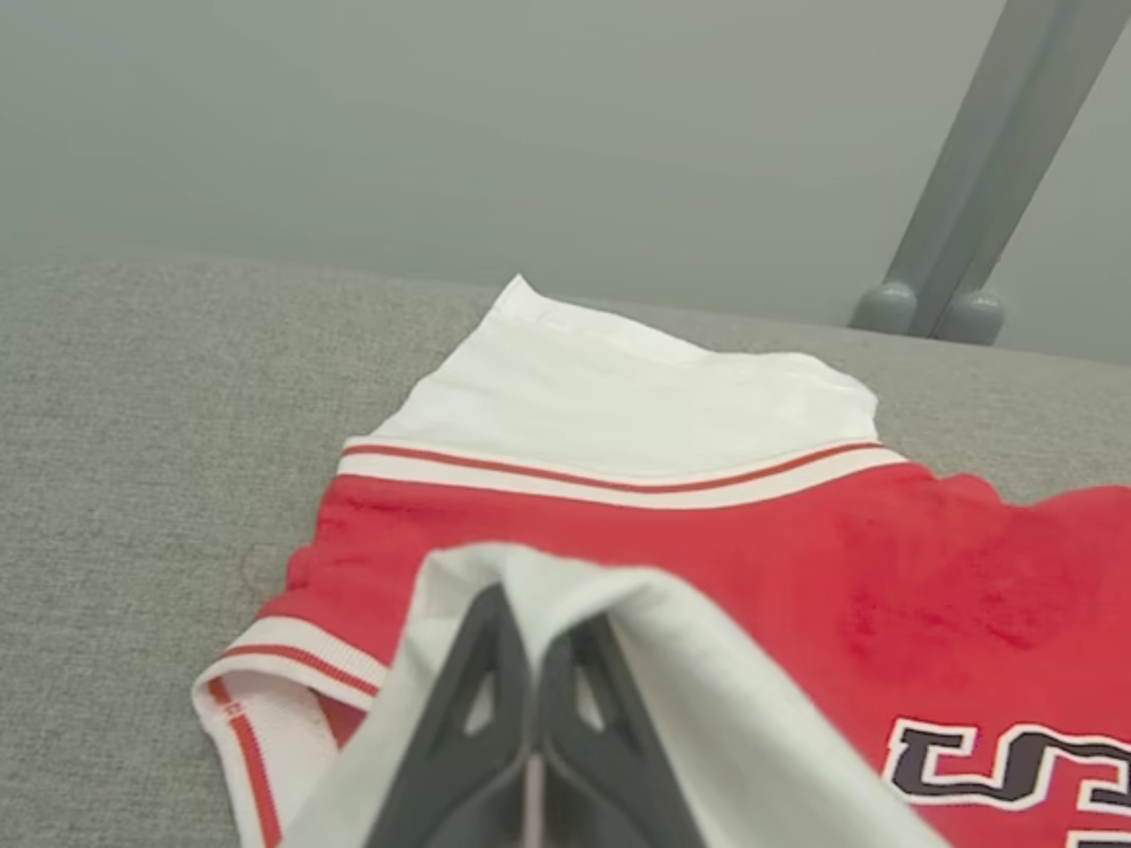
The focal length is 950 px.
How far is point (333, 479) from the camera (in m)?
0.26
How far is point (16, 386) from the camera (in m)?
0.27
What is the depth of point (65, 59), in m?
0.55
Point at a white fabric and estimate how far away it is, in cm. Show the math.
Location: (568, 388)
Endpoints: (446, 360), (873, 422)
Apparent size = √((873 − 446)² + (422 − 360)²) = 431 px
Real size ≈ 13.4 cm
Distance = focal length × real size ÷ apparent size = 950 × 13.4 ÷ 431 = 29.5 cm
